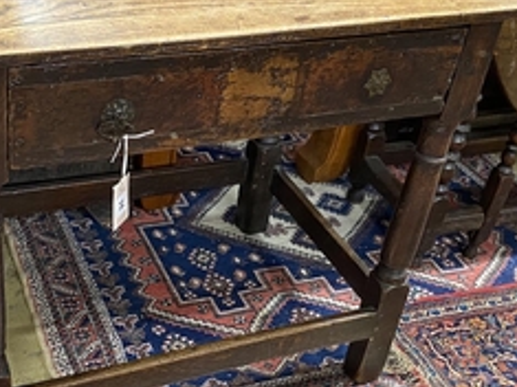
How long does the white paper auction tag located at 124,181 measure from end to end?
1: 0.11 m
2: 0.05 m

1

